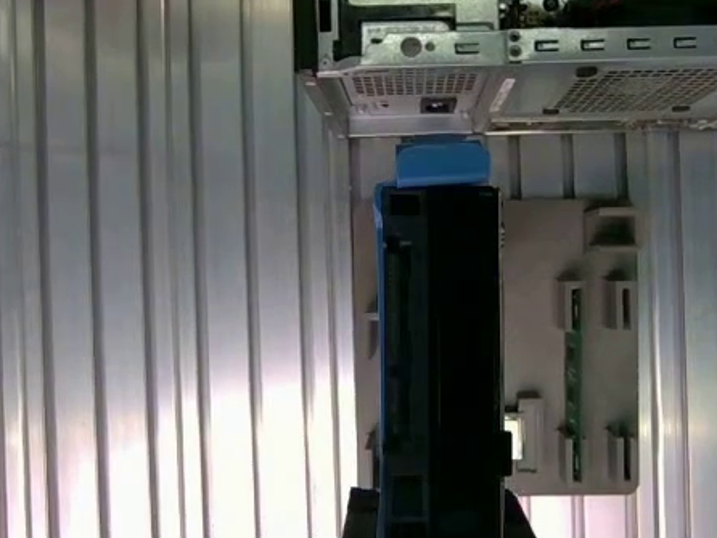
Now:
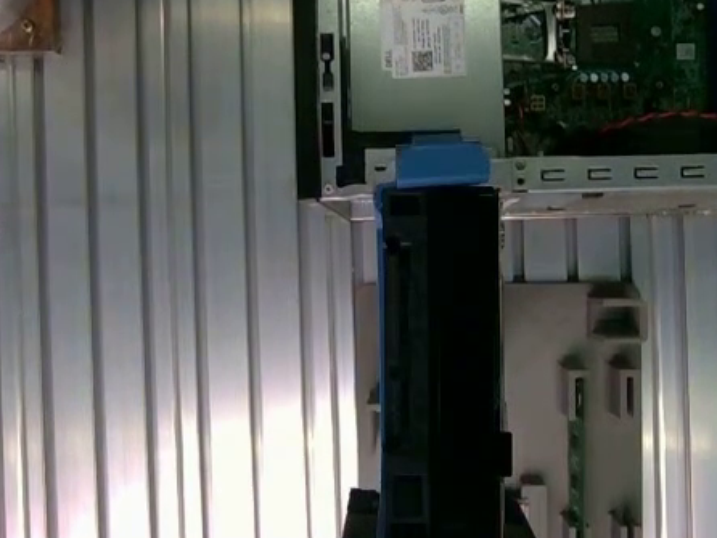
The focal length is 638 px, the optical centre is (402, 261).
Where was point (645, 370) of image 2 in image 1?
[641, 279]
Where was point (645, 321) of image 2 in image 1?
[641, 231]
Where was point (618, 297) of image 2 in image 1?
[614, 207]
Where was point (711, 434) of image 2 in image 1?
[707, 345]
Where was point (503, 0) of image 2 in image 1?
out of view
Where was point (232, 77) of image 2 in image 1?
out of view
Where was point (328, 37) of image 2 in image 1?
out of view
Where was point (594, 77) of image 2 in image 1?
out of view
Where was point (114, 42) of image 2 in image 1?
out of view
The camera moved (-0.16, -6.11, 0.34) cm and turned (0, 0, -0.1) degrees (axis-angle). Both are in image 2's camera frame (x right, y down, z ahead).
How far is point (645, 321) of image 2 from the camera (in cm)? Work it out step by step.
Match in image 1: (641, 231)
Lens distortion: small
With the camera's turn undone = (641, 231) rotated by (0, 0, 0.1) degrees = (641, 231)
Disparity in y = 231 - 321 = -90 px
Pixels from centre = 231 - 261 = -30 px
Depth = (focal length * move down - pixels from centre * move ahead) / disparity = (638 * (-6.11) - (-30) * 0.34) / (-90) = (-3898.18 - (-10.2)) / (-90) = -3887.98 / (-90) = 43.2 cm
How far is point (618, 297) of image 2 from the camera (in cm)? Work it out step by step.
Match in image 1: (614, 207)
Lens distortion: small
With the camera's turn undone = (614, 207) rotated by (0, 0, 0.1) degrees = (614, 207)
Disparity in y = 207 - 297 = -90 px
Pixels from centre = 207 - 261 = -54 px
Depth = (focal length * move down - pixels from centre * move ahead) / disparity = (638 * (-6.11) - (-54) * 0.34) / (-90) = (-3898.18 - (-18.36)) / (-90) = -3879.82 / (-90) = 43.1 cm
